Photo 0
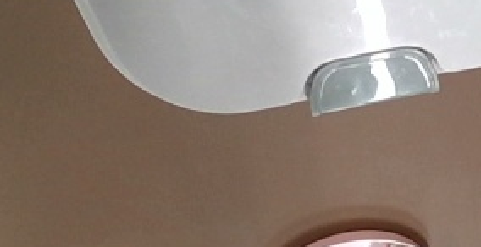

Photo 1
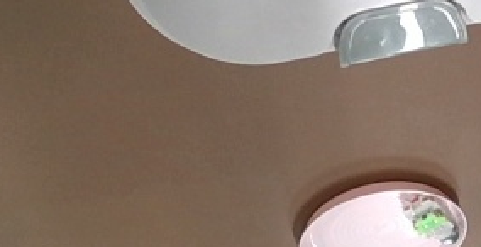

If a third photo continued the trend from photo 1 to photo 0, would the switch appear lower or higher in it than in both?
lower

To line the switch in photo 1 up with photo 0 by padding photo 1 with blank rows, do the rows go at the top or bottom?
top

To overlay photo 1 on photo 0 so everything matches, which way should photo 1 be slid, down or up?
down

